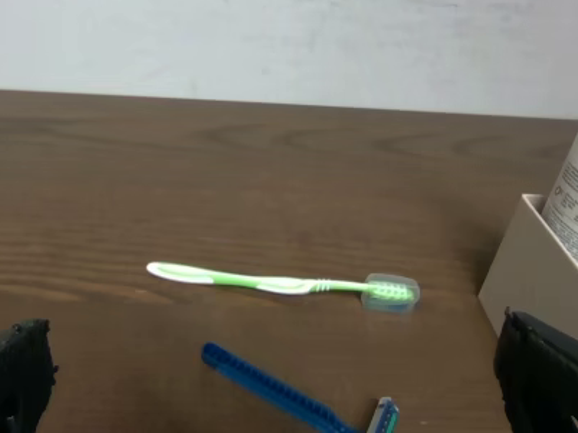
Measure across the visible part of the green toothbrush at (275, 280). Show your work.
Physical span ≈ 19.4 cm
Endpoints: (147, 266), (418, 296)
Span in the image = √((418 - 147)² + (296 - 266)²) = 273 px
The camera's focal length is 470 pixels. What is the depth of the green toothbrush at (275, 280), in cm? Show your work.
Depth = focal length × physical span / span in the image = 470 × 19.4 / 273 = 33.4 cm
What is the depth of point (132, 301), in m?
0.320
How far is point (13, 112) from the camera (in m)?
0.547
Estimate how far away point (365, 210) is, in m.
0.428
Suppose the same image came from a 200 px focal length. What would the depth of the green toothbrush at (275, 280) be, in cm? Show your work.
Depth = focal length × physical span / span in the image = 200 × 19.4 / 273 = 14.2 cm
